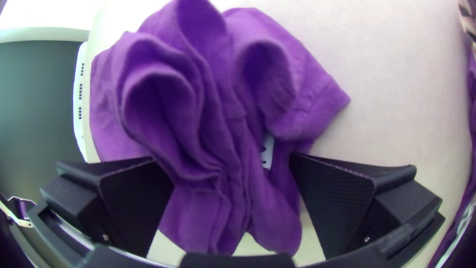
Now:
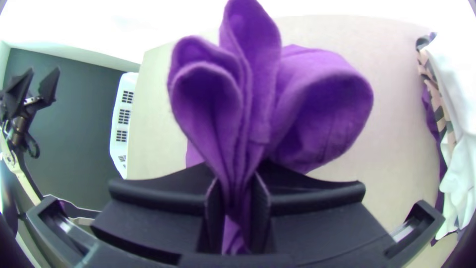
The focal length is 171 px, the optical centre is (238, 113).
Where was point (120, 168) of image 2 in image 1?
[81, 149]
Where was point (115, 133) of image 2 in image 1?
[77, 110]
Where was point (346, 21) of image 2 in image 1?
out of view
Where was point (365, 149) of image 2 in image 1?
[381, 153]
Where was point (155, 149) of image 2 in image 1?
hidden
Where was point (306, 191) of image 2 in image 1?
on the gripper
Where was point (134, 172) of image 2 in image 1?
[88, 154]
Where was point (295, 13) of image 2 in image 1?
out of view
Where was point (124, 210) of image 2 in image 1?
on the gripper
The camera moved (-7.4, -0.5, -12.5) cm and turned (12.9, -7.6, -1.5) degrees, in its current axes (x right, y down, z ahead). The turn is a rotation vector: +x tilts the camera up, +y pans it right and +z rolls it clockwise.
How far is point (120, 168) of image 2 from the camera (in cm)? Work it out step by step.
In image 1: (81, 149)
Lens distortion: too large to triangulate
Estimated depth ≈ 77.0 cm
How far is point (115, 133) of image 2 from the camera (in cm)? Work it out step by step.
In image 1: (77, 110)
Lens distortion: too large to triangulate
Estimated depth ≈ 93.0 cm
